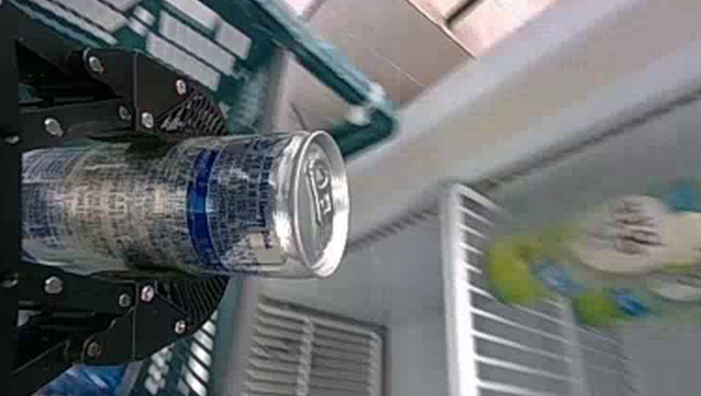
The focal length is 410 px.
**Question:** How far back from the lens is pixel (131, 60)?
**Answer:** Pixel (131, 60) sits about 12.9 cm away.

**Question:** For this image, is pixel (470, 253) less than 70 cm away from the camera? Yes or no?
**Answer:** yes

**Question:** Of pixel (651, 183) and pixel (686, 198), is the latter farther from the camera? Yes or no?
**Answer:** no

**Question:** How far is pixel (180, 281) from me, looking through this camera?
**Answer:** It's 14.6 cm away.

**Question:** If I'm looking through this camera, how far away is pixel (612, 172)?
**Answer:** Estimated at 32.3 cm.

